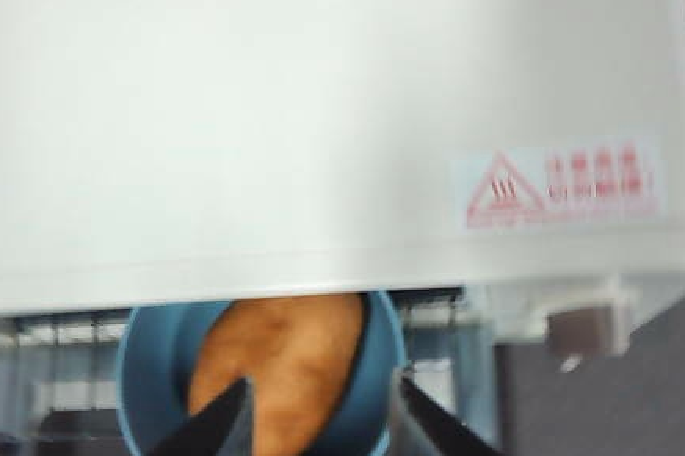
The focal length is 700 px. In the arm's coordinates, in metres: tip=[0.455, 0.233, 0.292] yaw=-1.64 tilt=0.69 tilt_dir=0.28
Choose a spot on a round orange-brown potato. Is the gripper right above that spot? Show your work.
Round orange-brown potato: at (279, 378)
Where the gripper would land: (394, 415)
Gap right in the picture ≈ -0.054 m
Gap up in the picture ≈ 0.016 m
Picture right, in the arm's axes = (cos(yaw), sin(yaw)) = (cos(-1.64), sin(-1.64)) = (-0.069, -0.998)
Picture up, in the arm's axes = (-sin(yaw), cos(yaw)) = (0.998, -0.069)
Move = gap right × picture right + gap up × picture up = -0.054 × (-0.069, -0.998) + 0.016 × (0.998, -0.069) = (0.020, 0.053) m
Target = tip + move = (0.455, 0.233) + (0.020, 0.053) = (0.475, 0.286) m
Length of the move = √(0.020² + 0.053²) = 0.057 m
Lined up (within 0.02 m)? 0.057 ≥ 0.02, so no
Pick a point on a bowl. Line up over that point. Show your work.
Bowl: at (152, 395)
Where the gripper would land: (394, 415)
Gap right in the picture ≈ -0.116 m
Gap up in the picture ≈ 0.012 m
Picture right, in the arm's axes = (cos(yaw), sin(yaw)) = (cos(-1.64), sin(-1.64)) = (-0.069, -0.998)
Picture up, in the arm's axes = (-sin(yaw), cos(yaw)) = (0.998, -0.069)
Move = gap right × picture right + gap up × picture up = -0.116 × (-0.069, -0.998) + 0.012 × (0.998, -0.069) = (0.020, 0.115) m
Target = tip + move = (0.455, 0.233) + (0.020, 0.115) = (0.475, 0.348) m
Length of the move = √(0.020² + 0.115²) = 0.117 m
Lined up to begin with (within 0.02 m)? 0.117 ≥ 0.02, so no
